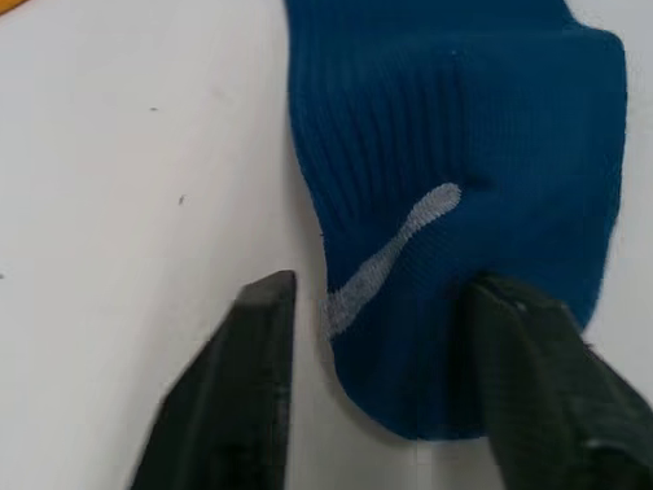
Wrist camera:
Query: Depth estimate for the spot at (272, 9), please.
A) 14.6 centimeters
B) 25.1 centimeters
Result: A)
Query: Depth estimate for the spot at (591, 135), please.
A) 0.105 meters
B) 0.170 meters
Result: A)
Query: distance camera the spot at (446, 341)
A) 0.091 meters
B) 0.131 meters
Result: A)
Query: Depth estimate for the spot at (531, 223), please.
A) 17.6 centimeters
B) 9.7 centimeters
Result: B)
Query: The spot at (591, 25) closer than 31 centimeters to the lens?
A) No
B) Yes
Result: B)
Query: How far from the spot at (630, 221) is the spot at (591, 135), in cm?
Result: 2.1 centimeters
